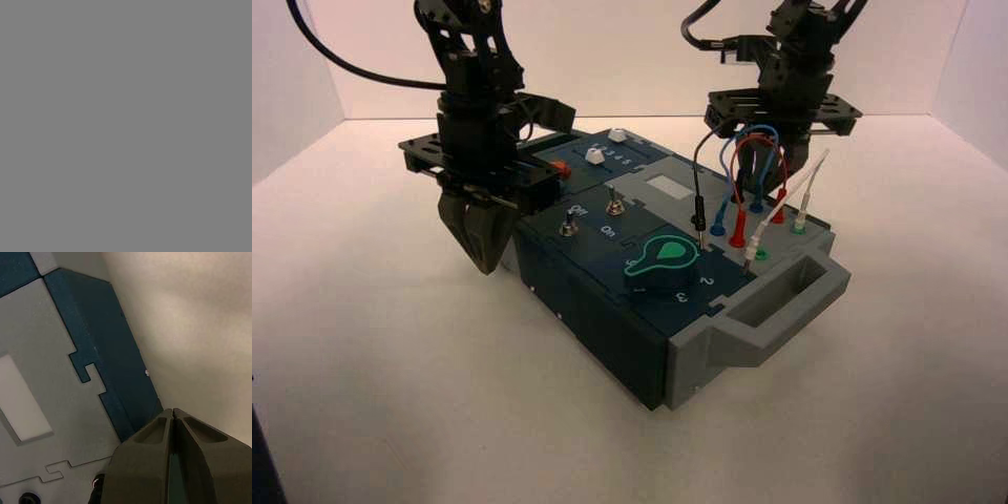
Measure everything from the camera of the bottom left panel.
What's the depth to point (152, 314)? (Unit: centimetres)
Its depth is about 17.0 centimetres.

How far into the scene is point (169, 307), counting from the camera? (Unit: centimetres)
About 16.5 centimetres.

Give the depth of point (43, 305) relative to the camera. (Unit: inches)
Roughly 4.2 inches.

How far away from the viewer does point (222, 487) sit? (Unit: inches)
Around 2.6 inches.

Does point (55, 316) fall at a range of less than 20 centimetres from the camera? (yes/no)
yes

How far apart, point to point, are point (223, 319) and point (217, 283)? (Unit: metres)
About 0.027 metres.

